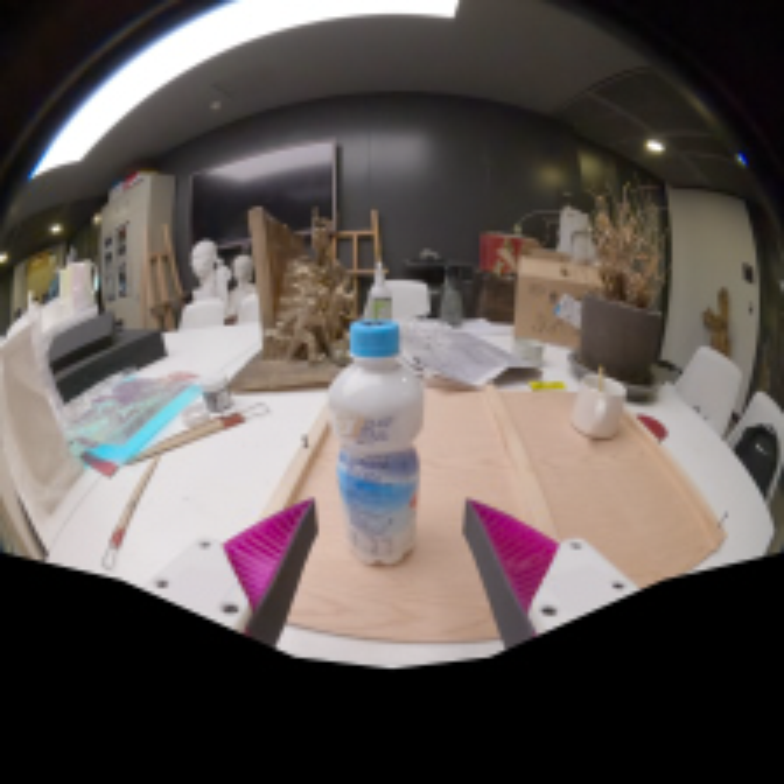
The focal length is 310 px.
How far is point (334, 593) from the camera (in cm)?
21.2
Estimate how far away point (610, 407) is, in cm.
37.6
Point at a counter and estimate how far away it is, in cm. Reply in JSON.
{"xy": [596, 491], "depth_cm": 30.5}
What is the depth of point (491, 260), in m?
2.02
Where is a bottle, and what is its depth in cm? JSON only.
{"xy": [376, 449], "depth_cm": 19.0}
